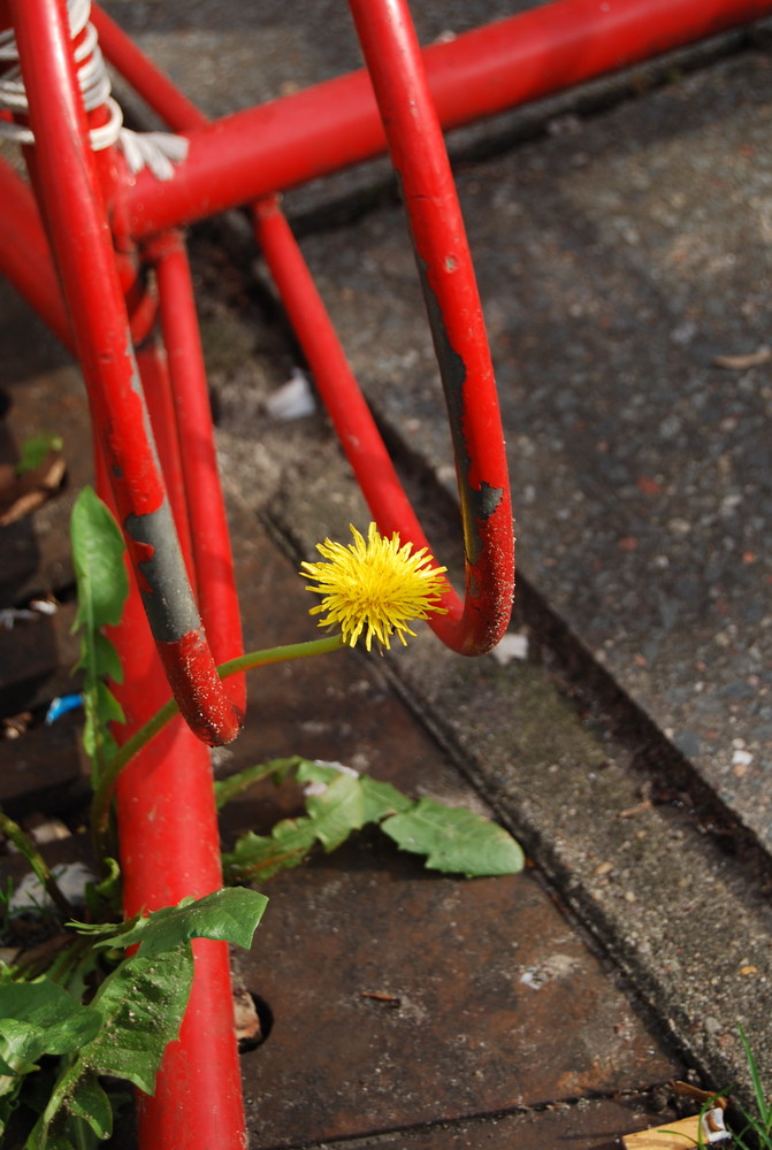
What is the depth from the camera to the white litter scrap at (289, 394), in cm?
145.4
